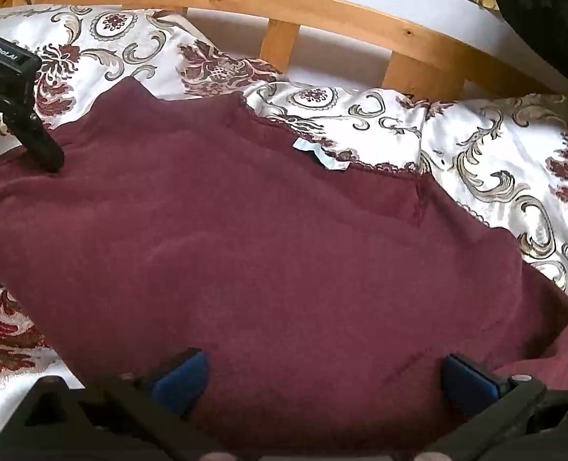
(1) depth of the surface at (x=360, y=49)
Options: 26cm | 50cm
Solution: 50cm
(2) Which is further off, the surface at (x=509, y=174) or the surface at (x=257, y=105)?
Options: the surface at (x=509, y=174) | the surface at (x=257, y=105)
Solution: the surface at (x=257, y=105)
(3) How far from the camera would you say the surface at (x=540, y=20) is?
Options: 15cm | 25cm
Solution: 25cm
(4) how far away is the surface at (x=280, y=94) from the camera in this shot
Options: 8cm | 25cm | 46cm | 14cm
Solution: 46cm
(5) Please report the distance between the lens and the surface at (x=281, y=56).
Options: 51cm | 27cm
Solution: 51cm
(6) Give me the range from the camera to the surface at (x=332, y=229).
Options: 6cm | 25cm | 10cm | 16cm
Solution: 25cm
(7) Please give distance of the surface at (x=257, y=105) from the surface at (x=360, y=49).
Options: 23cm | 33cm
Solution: 23cm
